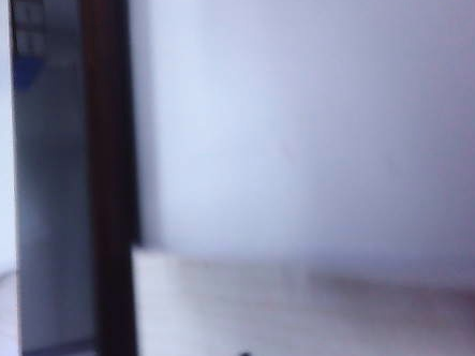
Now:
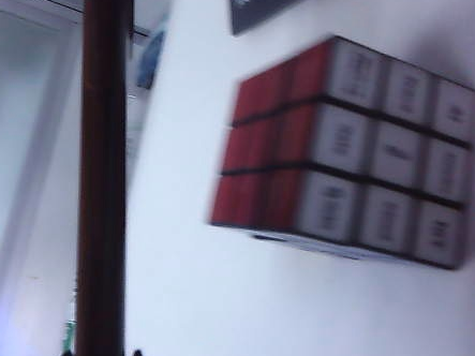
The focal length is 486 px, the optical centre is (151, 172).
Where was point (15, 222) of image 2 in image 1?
out of view
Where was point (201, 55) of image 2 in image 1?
out of view
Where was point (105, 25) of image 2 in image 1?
moved
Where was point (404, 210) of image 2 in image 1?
out of view
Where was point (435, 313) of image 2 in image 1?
out of view
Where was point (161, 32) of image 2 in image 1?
out of view
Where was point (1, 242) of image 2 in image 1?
out of view
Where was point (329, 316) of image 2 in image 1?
out of view
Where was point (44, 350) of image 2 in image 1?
out of view
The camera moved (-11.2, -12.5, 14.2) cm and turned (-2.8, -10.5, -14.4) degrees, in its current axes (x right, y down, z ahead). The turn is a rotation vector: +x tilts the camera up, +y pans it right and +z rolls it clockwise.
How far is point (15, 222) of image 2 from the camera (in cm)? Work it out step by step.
Match in image 1: out of view, so can't triangulate
Depth ≈ 68.6 cm
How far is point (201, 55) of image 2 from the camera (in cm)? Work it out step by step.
Match in image 1: out of view, so can't triangulate
Depth ≈ 42.5 cm
